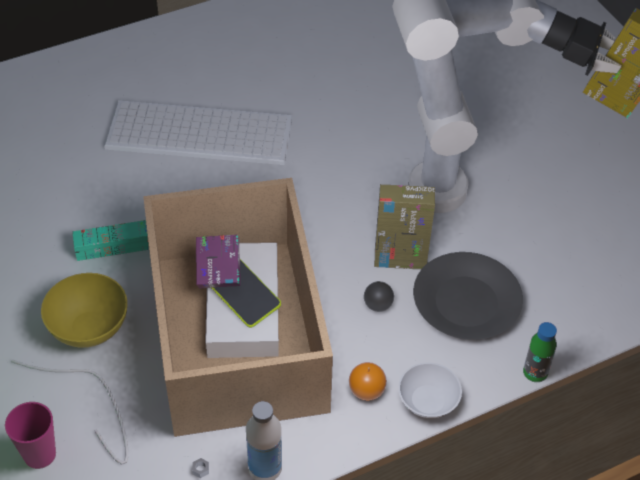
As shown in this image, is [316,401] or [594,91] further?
[594,91]

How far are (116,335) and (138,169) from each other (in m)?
0.394

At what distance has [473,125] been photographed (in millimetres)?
2065

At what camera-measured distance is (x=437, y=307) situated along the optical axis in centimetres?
208.0

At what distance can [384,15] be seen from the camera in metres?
2.592

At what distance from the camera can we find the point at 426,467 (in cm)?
267.8

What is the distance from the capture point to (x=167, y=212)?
204.1 centimetres

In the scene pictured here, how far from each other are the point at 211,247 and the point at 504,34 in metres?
0.636

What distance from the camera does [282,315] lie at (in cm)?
206.5

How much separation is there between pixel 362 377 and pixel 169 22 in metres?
1.034

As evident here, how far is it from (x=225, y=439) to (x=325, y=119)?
2.493ft

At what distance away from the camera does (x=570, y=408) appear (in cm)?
278.4

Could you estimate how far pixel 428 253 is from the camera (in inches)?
85.16

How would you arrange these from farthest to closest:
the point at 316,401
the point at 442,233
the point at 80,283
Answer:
1. the point at 442,233
2. the point at 80,283
3. the point at 316,401

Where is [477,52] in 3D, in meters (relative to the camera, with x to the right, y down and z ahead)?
(0.339, -0.404, 2.519)

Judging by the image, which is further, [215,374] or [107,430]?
[107,430]

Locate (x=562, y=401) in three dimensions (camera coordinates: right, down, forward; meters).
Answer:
(0.579, 0.386, 2.796)
